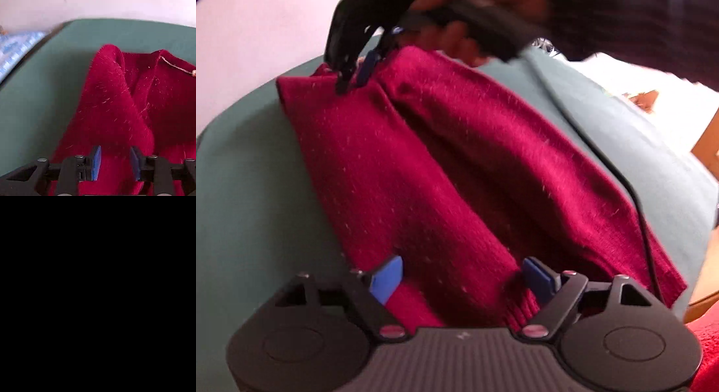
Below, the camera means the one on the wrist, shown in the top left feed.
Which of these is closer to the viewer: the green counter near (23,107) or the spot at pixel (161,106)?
spot at pixel (161,106)
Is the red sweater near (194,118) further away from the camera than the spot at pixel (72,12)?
no
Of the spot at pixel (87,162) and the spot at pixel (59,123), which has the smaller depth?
spot at pixel (87,162)
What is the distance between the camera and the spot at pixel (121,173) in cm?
15.2
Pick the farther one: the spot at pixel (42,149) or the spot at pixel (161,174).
spot at pixel (42,149)
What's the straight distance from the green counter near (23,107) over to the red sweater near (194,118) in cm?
27.8
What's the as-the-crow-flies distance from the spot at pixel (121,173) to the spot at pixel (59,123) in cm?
12.7
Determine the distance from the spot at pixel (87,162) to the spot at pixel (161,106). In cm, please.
14.8
